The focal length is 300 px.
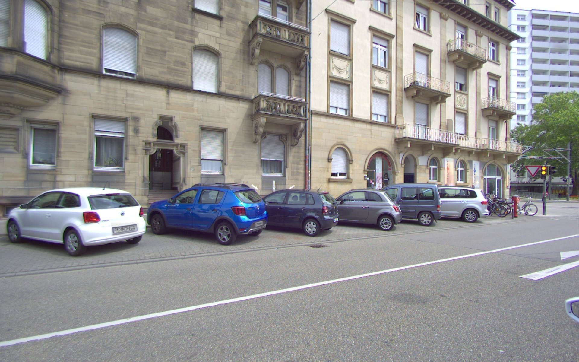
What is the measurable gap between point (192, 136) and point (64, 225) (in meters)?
7.57

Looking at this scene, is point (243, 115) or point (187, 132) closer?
point (187, 132)

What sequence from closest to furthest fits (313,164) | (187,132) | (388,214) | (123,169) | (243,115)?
(388,214)
(123,169)
(187,132)
(243,115)
(313,164)

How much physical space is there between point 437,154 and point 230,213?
19948mm

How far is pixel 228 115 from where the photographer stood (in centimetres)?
1451

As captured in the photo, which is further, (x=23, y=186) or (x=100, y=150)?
(x=100, y=150)

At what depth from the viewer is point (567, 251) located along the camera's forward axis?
23.8 feet

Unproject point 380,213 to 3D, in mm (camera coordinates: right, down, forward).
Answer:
(3407, 1121, 11359)

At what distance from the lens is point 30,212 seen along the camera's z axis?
723 centimetres

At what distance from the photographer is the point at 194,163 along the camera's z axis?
1365cm

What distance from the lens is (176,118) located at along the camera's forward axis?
13.3 metres

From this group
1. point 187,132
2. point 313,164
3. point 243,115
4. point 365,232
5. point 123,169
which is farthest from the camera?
point 313,164

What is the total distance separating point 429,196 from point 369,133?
299 inches

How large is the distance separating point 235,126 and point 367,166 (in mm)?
12481

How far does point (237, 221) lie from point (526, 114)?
93.7 meters

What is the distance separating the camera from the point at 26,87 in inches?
400

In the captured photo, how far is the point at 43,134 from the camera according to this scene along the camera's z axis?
37.5ft

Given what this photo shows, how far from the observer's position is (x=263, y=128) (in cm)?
1546

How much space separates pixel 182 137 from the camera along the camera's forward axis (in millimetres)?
13374

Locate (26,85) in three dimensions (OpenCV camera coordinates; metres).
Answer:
(-9.05, -3.21, 10.12)

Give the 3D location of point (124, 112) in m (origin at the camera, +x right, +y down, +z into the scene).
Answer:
(-6.87, -2.82, 12.23)

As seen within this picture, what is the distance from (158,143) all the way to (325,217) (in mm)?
8194

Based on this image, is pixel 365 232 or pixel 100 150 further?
pixel 100 150
